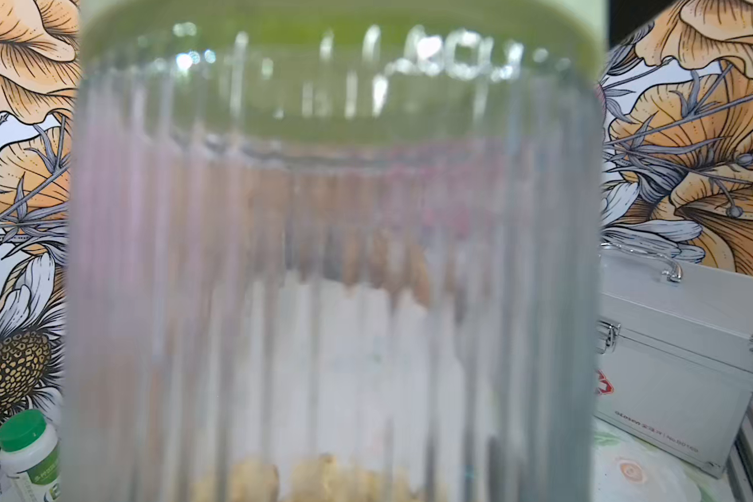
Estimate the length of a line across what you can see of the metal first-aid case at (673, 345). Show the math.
Real size ~ 20.9 cm
Edge pixels: (650, 440), (694, 264)
Apparent size = sqrt((694 - 650)**2 + (440 - 264)**2) = 181 px
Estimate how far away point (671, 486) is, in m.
0.413
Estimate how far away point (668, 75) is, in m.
0.501
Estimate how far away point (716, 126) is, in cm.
49.1
